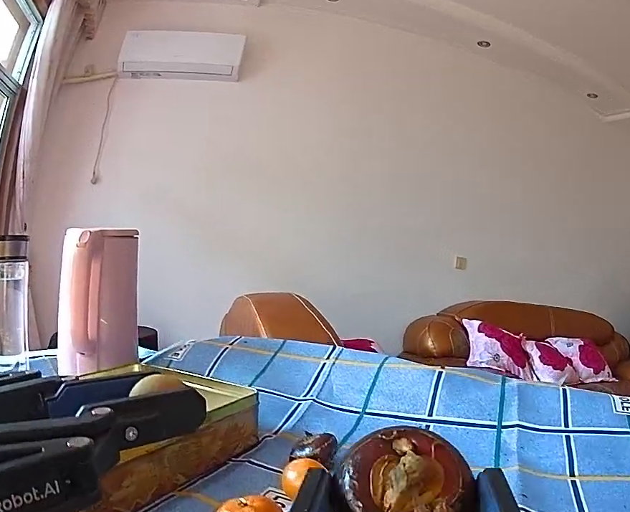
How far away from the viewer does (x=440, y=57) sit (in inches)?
120.28

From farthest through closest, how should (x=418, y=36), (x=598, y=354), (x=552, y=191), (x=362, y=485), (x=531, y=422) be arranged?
(x=552, y=191), (x=418, y=36), (x=598, y=354), (x=531, y=422), (x=362, y=485)

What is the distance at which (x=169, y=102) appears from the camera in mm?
2621

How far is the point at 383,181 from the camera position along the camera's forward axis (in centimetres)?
293.8

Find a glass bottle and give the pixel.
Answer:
(7, 303)

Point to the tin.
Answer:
(181, 447)

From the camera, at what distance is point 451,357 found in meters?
2.50

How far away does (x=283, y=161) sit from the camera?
9.145 ft

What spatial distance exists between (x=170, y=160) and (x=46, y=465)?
2752mm

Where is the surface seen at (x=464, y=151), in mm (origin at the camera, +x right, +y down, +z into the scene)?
(1055, -812, 3089)

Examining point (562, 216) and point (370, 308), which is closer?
point (370, 308)

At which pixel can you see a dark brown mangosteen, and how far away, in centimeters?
[405,493], 9.3 centimeters

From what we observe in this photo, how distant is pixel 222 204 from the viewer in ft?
8.85

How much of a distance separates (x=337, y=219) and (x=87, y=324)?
2390mm

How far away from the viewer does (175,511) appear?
0.860 ft

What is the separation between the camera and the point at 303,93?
2.82 meters

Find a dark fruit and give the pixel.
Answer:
(314, 447)

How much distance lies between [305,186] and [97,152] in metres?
1.38

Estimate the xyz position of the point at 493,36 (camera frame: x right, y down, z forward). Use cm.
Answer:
(119.0, -172.0, 281.5)

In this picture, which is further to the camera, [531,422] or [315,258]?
[315,258]

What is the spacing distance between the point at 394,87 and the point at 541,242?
1.67m
